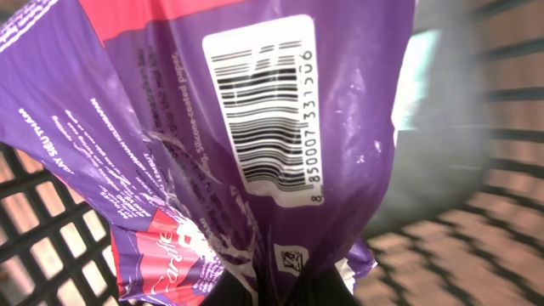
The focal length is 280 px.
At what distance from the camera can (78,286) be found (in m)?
0.201

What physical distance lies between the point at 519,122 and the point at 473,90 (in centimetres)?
4.7

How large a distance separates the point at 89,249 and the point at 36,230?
1.68 inches

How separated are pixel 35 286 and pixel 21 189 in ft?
0.214

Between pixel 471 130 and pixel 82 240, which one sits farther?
pixel 471 130

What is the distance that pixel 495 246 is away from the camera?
0.704ft

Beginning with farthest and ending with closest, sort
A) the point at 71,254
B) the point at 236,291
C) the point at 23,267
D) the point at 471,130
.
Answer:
the point at 471,130
the point at 71,254
the point at 23,267
the point at 236,291

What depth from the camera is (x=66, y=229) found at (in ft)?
0.685

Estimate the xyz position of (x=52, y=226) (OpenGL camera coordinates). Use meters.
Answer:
(-0.161, -0.053, -0.199)

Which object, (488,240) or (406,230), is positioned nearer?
(488,240)

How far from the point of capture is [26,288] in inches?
6.75

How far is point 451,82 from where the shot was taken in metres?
0.258

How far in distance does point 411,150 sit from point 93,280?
302 millimetres

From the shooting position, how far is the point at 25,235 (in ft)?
0.594

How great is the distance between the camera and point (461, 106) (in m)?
0.262

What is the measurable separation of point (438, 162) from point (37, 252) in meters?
0.340

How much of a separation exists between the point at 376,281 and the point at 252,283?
199mm

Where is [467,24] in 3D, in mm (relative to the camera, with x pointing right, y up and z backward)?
(167, 111, -235)

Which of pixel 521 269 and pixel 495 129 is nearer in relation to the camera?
pixel 521 269

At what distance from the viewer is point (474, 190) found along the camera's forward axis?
267 millimetres

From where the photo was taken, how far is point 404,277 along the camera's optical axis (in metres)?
0.221

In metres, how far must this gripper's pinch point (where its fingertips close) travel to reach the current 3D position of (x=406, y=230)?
0.218

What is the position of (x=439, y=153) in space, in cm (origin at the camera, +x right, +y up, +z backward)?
(16.5, 0.0, -27.2)

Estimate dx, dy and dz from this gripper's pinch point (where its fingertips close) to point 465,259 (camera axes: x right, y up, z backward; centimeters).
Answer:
(15.2, -5.0, -12.0)

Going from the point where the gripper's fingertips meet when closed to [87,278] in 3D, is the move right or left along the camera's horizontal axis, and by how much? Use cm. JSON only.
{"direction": "left", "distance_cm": 14.2}

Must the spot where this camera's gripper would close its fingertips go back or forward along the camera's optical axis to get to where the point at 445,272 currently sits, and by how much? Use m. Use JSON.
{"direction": "forward", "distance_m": 0.116}

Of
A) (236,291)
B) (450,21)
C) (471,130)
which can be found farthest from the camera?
(471,130)
